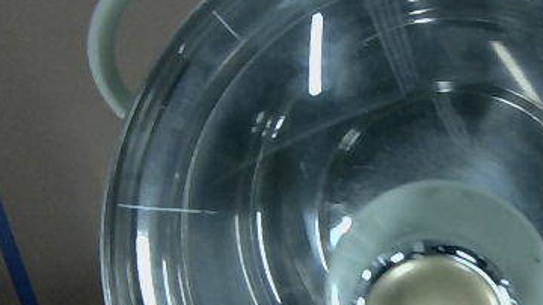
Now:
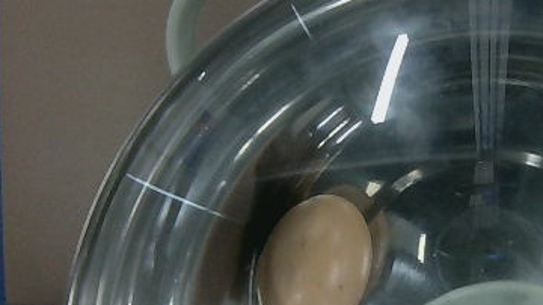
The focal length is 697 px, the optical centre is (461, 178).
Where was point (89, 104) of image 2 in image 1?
[67, 161]
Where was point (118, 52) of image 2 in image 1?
[75, 108]
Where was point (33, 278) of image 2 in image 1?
out of view
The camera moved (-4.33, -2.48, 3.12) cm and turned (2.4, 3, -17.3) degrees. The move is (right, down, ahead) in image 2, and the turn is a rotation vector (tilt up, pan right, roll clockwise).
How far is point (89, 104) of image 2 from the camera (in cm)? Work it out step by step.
In image 1: (67, 161)
Lens distortion: small
Corrected for the turn = (67, 161) rotated by (-2.4, -3, 17.3) degrees = (39, 65)
Disparity in x = 39 - 89 = -50 px
Pixels from centre = 39 - 461 = -422 px
Depth = (focal length * move right - pixels from centre * move ahead) / disparity = (697 * (-4.33) - (-422) * 3.12) / (-50) = (-3018.01 - (-1316.64)) / (-50) = -1701.37 / (-50) = 34.0 cm
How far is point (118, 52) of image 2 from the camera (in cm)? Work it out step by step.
In image 1: (75, 108)
Lens distortion: small
Corrected for the turn = (75, 108) rotated by (-2.4, -3, 17.3) degrees = (65, 16)
Disparity in x = 65 - 118 = -53 px
Pixels from centre = 65 - 461 = -396 px
Depth = (focal length * move right - pixels from centre * move ahead) / disparity = (697 * (-4.33) - (-396) * 3.12) / (-53) = (-3018.01 - (-1235.52)) / (-53) = -1782.49 / (-53) = 33.6 cm
